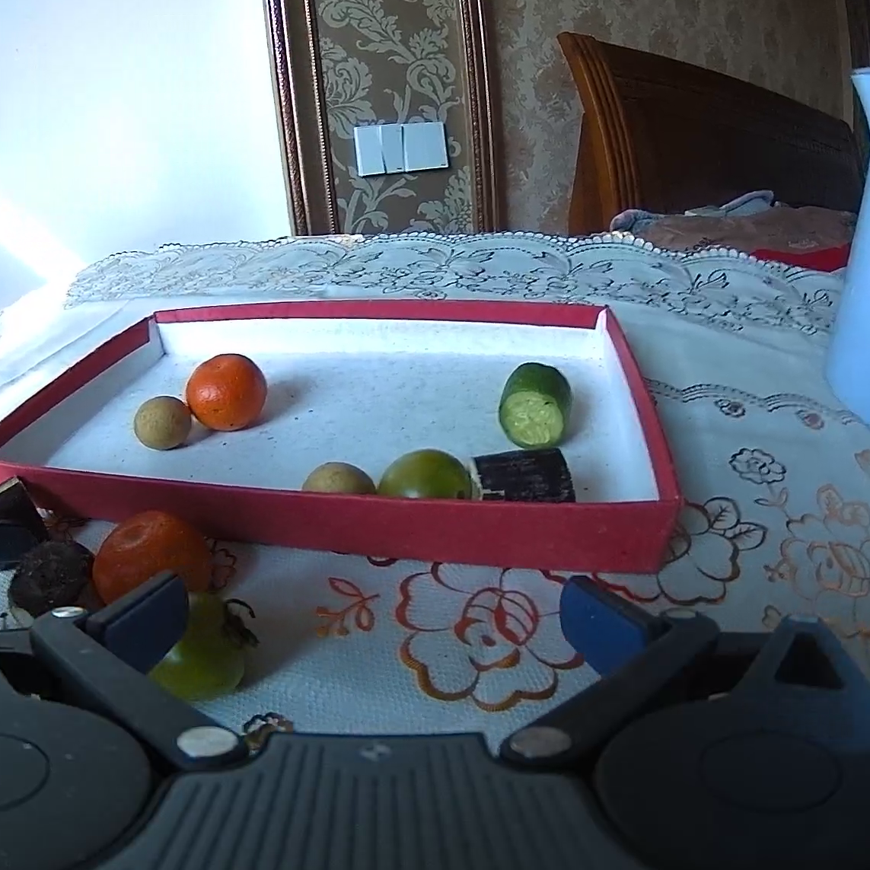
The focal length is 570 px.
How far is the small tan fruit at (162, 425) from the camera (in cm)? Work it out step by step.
True size ≈ 2.8 cm
Opposite edges: (162, 396), (162, 450)
Apparent size = 450 - 396 = 54 px
Depth = focal length × true size / apparent size = 570 × 2.8 / 54 = 29.6 cm
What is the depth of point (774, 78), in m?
1.263
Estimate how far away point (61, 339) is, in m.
0.479
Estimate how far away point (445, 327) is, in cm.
34.7
